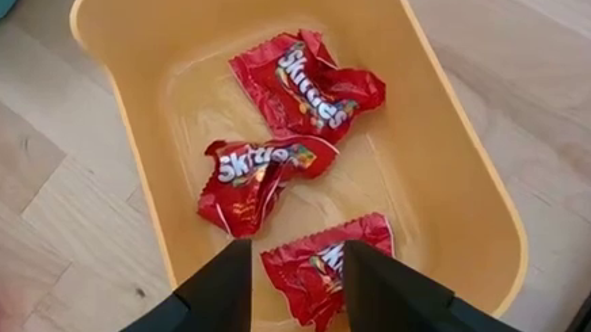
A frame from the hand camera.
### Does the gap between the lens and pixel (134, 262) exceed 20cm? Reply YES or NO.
YES.

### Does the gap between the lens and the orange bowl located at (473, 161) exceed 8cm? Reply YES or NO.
YES.

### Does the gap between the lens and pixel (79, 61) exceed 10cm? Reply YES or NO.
YES.

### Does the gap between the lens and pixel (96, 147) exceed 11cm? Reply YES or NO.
YES.

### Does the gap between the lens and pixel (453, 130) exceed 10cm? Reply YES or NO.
YES.

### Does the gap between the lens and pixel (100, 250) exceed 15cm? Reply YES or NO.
YES.

